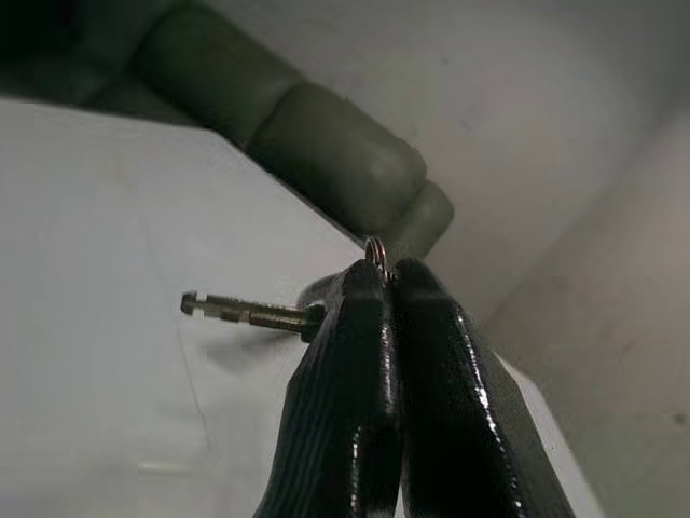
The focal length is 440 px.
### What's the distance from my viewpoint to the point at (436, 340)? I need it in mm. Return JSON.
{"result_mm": 65}

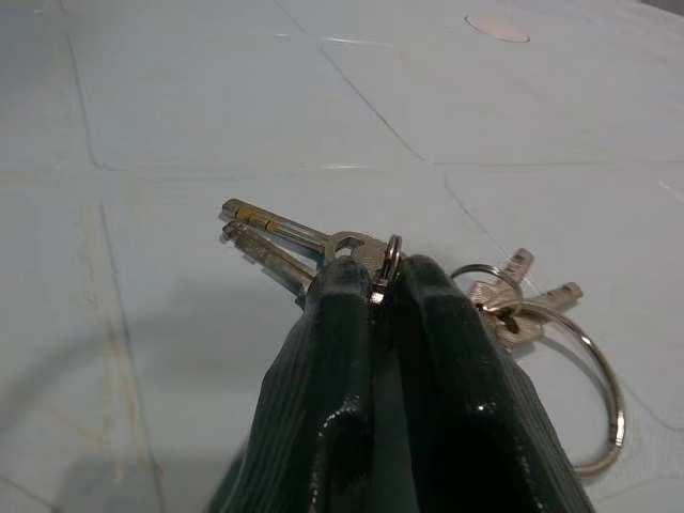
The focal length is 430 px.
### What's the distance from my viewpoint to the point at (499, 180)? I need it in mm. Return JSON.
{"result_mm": 160}

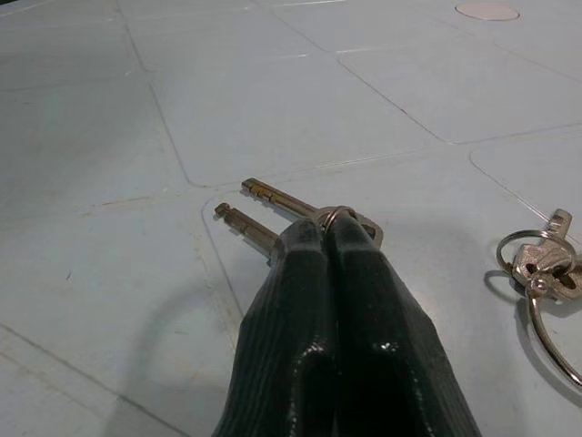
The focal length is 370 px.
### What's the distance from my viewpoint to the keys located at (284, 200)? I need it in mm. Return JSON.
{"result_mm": 127}

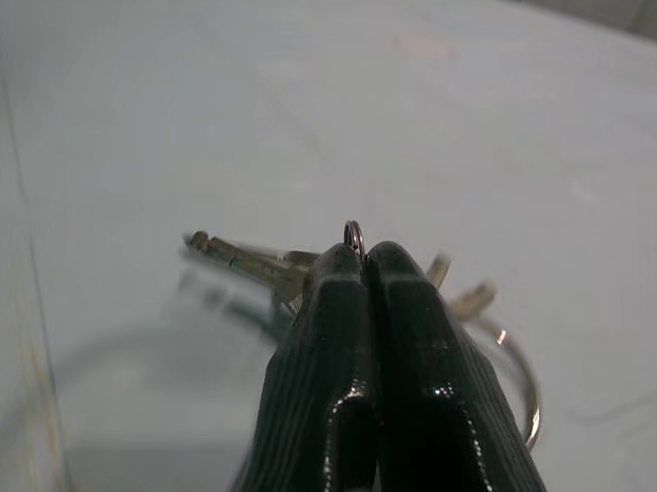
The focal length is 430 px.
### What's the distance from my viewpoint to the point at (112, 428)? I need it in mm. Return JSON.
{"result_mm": 89}

